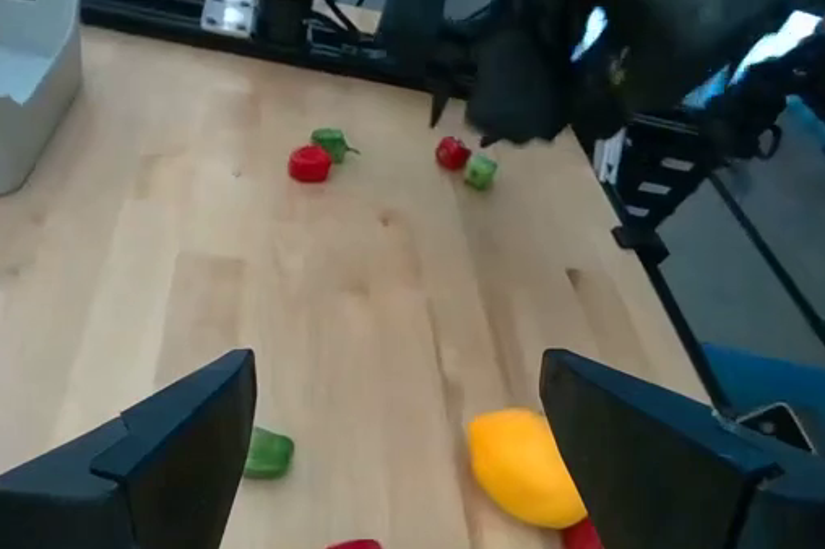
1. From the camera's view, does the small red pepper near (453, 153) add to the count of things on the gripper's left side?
No.
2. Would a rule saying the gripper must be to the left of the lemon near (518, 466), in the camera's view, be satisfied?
Yes.
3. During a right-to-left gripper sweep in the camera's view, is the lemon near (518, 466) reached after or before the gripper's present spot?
Before.
